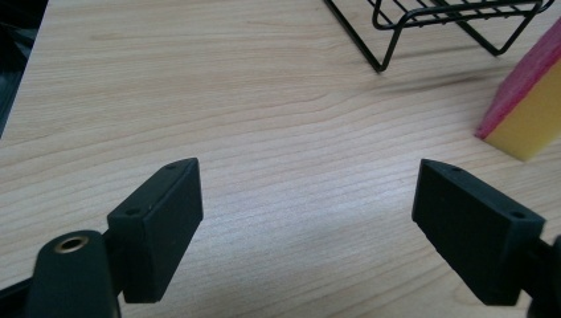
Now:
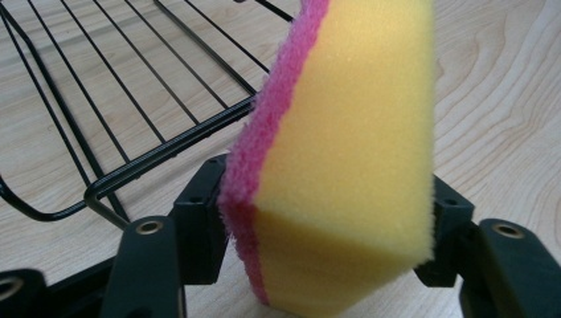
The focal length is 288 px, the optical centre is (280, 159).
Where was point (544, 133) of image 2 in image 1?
out of view
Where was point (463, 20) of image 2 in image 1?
out of view
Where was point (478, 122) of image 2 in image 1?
out of view
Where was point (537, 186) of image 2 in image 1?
out of view
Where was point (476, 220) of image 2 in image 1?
out of view
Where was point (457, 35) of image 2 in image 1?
out of view
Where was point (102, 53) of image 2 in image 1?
out of view
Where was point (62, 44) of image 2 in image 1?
out of view
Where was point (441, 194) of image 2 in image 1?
on the gripper
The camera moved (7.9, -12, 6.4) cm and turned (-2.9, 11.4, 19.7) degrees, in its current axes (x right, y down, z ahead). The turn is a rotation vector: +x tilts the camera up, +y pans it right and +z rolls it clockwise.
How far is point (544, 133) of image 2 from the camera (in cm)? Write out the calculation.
In image 1: out of view, so can't triangulate
Depth ~ 18.9 cm
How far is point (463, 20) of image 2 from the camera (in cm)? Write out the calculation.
In image 1: out of view, so can't triangulate
Depth ~ 26.0 cm
